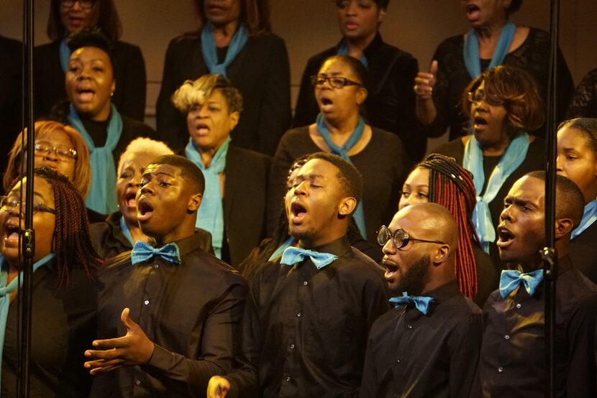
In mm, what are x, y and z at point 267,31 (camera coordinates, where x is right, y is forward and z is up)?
(-164, 12789, 898)

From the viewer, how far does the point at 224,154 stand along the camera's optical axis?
39.0 feet

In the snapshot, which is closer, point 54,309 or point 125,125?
point 54,309

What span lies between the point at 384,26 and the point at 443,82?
2953 millimetres

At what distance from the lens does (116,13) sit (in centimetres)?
1337

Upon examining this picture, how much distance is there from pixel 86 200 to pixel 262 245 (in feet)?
5.60

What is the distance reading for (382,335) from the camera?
8156 mm

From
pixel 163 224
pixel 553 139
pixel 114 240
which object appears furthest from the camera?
pixel 114 240

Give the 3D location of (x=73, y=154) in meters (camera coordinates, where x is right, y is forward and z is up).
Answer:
(-1.07, 11.36, 0.21)

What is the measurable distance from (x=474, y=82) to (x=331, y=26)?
4.38 m

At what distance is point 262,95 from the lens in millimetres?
12617

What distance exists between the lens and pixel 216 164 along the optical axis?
38.8 ft

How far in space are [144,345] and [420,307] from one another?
0.94m

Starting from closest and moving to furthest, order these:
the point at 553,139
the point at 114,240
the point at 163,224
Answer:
1. the point at 553,139
2. the point at 163,224
3. the point at 114,240

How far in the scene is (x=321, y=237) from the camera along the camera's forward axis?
351 inches

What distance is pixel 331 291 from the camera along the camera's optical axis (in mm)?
8609

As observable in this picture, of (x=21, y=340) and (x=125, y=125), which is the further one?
(x=125, y=125)

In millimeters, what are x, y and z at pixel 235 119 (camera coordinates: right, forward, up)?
(-321, 12141, 405)

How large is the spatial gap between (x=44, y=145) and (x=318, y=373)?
127 inches

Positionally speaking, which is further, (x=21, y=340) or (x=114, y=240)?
(x=114, y=240)

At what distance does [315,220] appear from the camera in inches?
351

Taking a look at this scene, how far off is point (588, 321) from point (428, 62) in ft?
24.3

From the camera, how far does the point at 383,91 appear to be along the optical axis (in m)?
12.3
